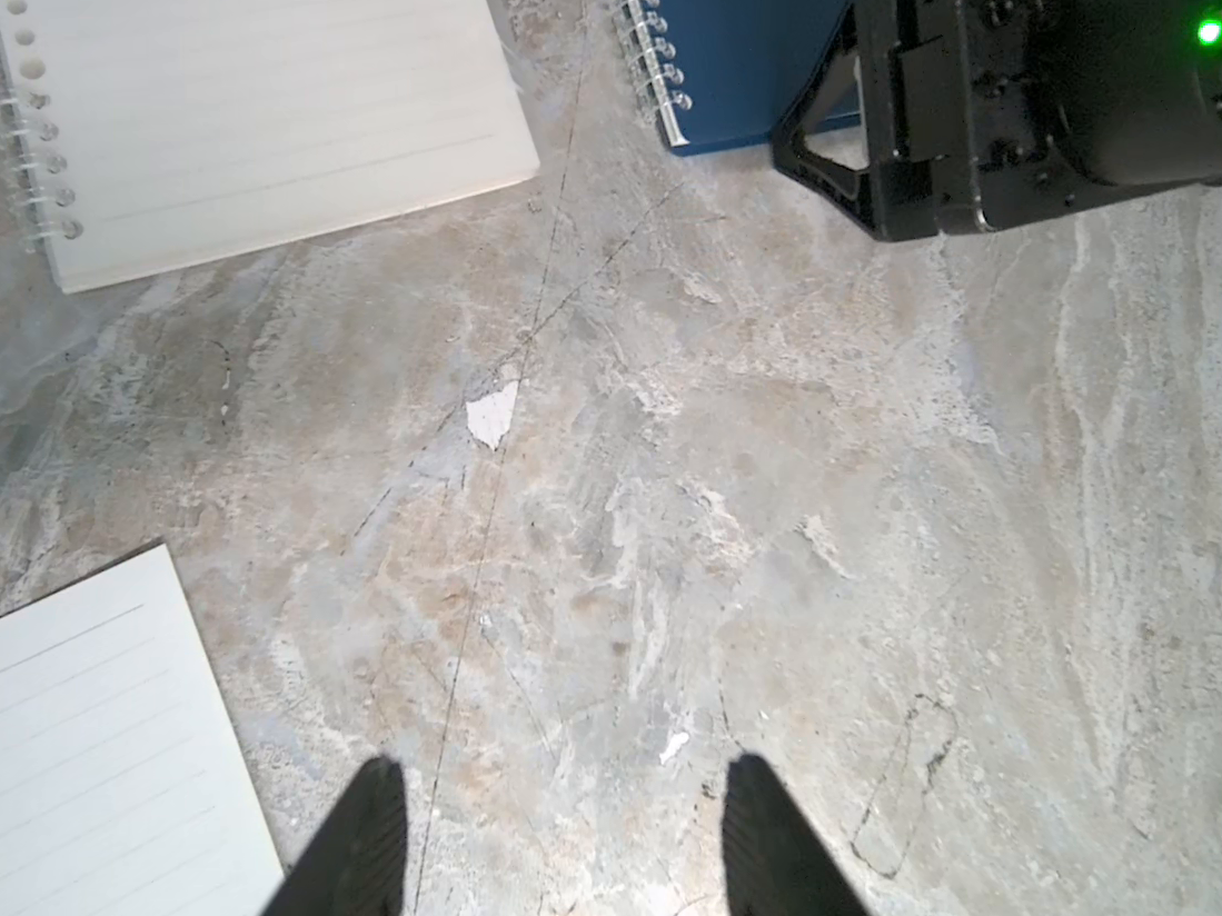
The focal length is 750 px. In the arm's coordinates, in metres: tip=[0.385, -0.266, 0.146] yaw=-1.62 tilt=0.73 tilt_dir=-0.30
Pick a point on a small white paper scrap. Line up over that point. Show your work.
Small white paper scrap: pixel (493, 419)
Spot straight below the gripper: (466, 643)
Offset right in the image ≈ 0.007 m
Offset up in the image ≈ 0.063 m
Image right, in the arm's axes = (cos(yaw), sin(yaw)) = (cos(-1.62), sin(-1.62)) = (-0.049, -0.999)
Image up, in the arm's axes = (-sin(yaw), cos(yaw)) = (0.999, -0.049)
Move = offset right × image right + offset up × image up = 0.007 × (-0.049, -0.999) + 0.063 × (0.999, -0.049) = (0.063, -0.010) m
Goal = tip + move = (0.385, -0.266) + (0.063, -0.010) = (0.448, -0.276) m
Distance to move = √(0.063² + (-0.010)²) = 0.064 m
Already lined up (within 0.02 m)? 0.064 ≥ 0.02, so no
